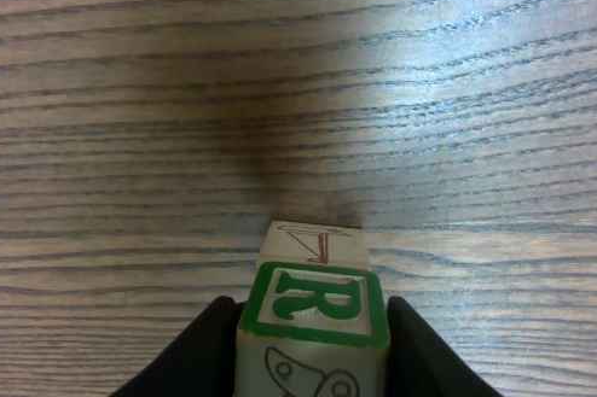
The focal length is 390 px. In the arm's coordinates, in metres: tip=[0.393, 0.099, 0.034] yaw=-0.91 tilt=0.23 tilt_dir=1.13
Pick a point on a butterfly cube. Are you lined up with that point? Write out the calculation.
Butterfly cube: at (313, 334)
Going straight down, the gripper lands at: (295, 319)
Offset right in the picture ~ 0.006 m
Offset up in the picture ~ 0.009 m (measured in the arm's xy plane; from this camera angle, the point appears below the landing spot)
Picture right, in the arm's axes = (cos(yaw), sin(yaw)) = (cos(-0.91), sin(-0.91)) = (0.614, -0.790)
Picture up, in the arm's axes = (-sin(yaw), cos(yaw)) = (0.790, 0.614)
Move = offset right * picture right + offset up * picture up = 0.006 * (0.614, -0.790) + 0.009 * (0.790, 0.614) = (0.011, 0.001) m
Target = tip + move = (0.393, 0.099) + (0.011, 0.001) = (0.404, 0.100) m
Length of the move = sqrt(0.011**2 + 0.001**2) = 0.011 m
Lined up (within 0.02 m)? 0.011 < 0.02, so yes
